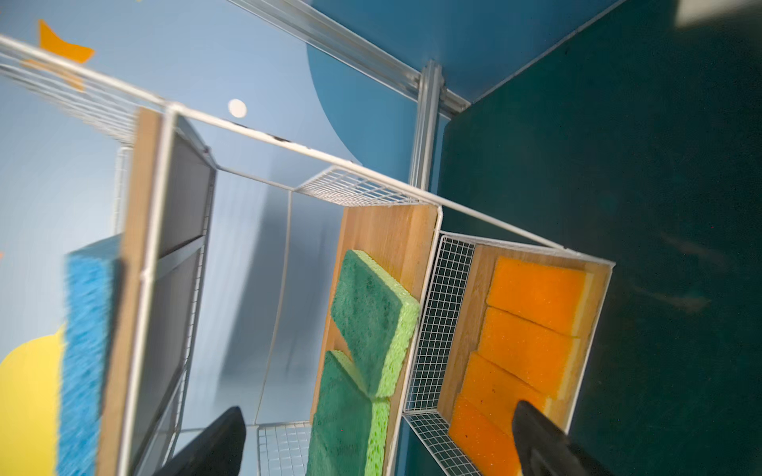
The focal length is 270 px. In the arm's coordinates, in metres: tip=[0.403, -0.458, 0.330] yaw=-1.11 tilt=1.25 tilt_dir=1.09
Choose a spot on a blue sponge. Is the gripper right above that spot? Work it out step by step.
Blue sponge: pixel (93, 266)
Spot straight below the gripper: (685, 383)
Gap right in the picture ≈ -0.061 m
Gap up in the picture ≈ 0.049 m
Picture right, in the arm's axes = (cos(yaw), sin(yaw)) = (cos(-1.11), sin(-1.11)) = (0.445, -0.896)
Picture up, in the arm's axes = (-sin(yaw), cos(yaw)) = (0.896, 0.445)
Move = gap right × picture right + gap up × picture up = -0.061 × (0.445, -0.896) + 0.049 × (0.896, 0.445) = (0.017, 0.076) m
New position = tip + move = (0.403, -0.458) + (0.017, 0.076) = (0.420, -0.382) m
Distance to move = √(0.017² + 0.076²) = 0.078 m
Lined up (within 0.02 m)? 0.078 ≥ 0.02, so no
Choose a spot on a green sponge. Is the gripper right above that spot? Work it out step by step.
Green sponge: pixel (374, 309)
Spot straight below the gripper: (685, 383)
Gap right in the picture ≈ -0.094 m
Gap up in the picture ≈ 0.052 m
Picture right, in the arm's axes = (cos(yaw), sin(yaw)) = (cos(-1.11), sin(-1.11)) = (0.445, -0.896)
Picture up, in the arm's axes = (-sin(yaw), cos(yaw)) = (0.896, 0.445)
Move = gap right × picture right + gap up × picture up = -0.094 × (0.445, -0.896) + 0.052 × (0.896, 0.445) = (0.005, 0.107) m
New position = tip + move = (0.403, -0.458) + (0.005, 0.107) = (0.408, -0.351) m
Distance to move = √(0.005² + 0.107²) = 0.107 m
Lined up (within 0.02 m)? 0.107 ≥ 0.02, so no
